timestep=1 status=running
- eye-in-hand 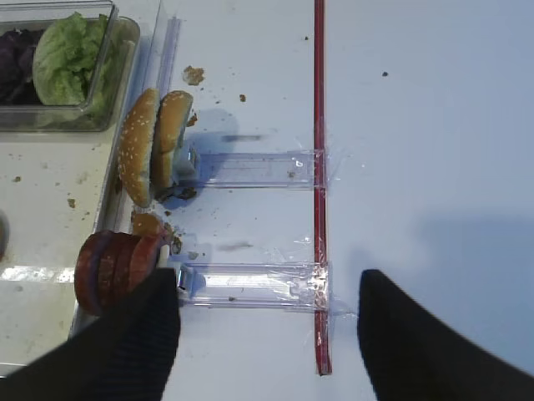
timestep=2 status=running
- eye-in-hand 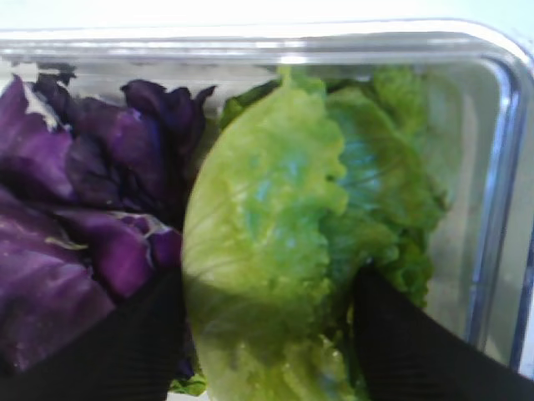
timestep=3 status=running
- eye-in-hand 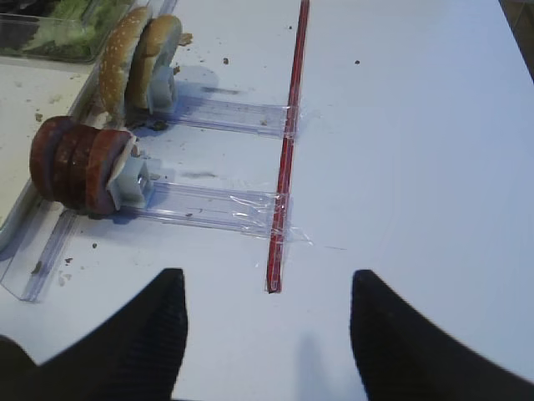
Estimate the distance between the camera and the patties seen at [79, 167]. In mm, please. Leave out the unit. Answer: 283
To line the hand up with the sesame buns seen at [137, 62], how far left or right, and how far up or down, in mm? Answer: 102 to the left, then 47 up
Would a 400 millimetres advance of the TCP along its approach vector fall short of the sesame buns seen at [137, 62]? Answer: No.
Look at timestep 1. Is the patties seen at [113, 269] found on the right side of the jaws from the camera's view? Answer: No.
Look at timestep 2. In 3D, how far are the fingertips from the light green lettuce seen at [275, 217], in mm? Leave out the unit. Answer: 38
